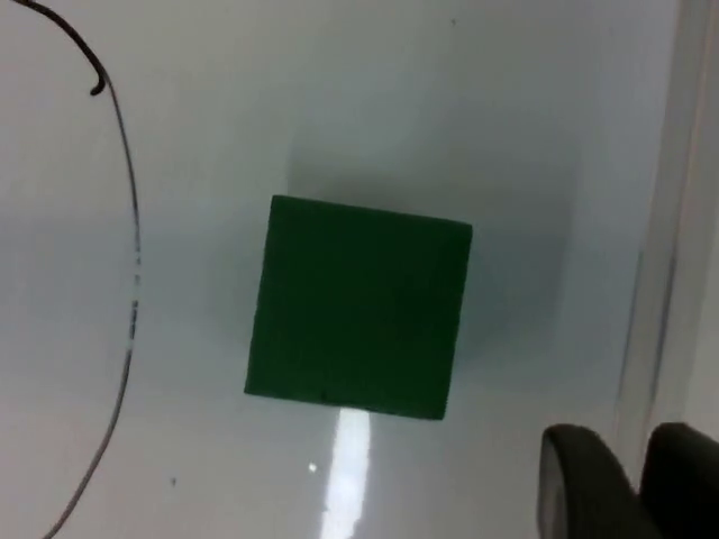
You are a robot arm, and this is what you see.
I'm about to grab the dark green cube near [363, 285]. How wide is it, in cm?
4.9 cm

What is the distance between the camera and the dark green cube near [363, 285], in cm?
16.6 cm

